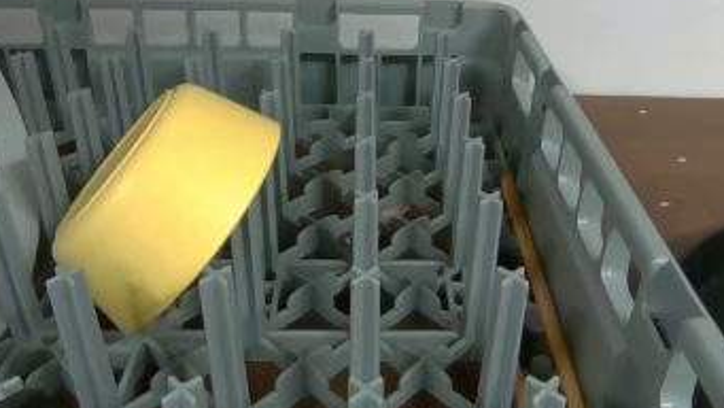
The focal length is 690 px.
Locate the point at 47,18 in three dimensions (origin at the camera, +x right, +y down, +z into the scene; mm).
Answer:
(-227, -135, 507)

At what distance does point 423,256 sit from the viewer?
391mm

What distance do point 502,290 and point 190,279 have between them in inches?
4.83

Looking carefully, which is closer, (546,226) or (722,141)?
(546,226)

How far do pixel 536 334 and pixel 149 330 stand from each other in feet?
0.61

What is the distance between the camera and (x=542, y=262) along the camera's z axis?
0.38 metres

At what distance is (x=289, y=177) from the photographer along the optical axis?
0.46 meters

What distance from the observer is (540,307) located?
1.144 feet

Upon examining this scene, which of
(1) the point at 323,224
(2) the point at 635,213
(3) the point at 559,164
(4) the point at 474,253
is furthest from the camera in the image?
(1) the point at 323,224

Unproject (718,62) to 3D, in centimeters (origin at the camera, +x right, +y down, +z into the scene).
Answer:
(32.3, -12.8, 60.0)

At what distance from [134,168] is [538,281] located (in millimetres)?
211

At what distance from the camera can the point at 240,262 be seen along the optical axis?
12.33 inches

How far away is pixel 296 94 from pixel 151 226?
26.6 centimetres

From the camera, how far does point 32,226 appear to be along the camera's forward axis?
0.37 meters

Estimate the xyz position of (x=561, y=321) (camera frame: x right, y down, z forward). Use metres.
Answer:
(0.100, 0.058, 0.340)

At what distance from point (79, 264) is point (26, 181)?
4.49 inches

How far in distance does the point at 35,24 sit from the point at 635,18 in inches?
19.32

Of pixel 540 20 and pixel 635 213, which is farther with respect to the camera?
pixel 540 20

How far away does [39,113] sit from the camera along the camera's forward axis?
1.605 ft

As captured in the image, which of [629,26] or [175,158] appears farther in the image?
[629,26]

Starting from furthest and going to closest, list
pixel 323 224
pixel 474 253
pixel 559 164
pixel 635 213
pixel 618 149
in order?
pixel 618 149 → pixel 323 224 → pixel 559 164 → pixel 474 253 → pixel 635 213

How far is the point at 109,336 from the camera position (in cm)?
33.0

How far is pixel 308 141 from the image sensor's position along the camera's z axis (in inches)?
19.80
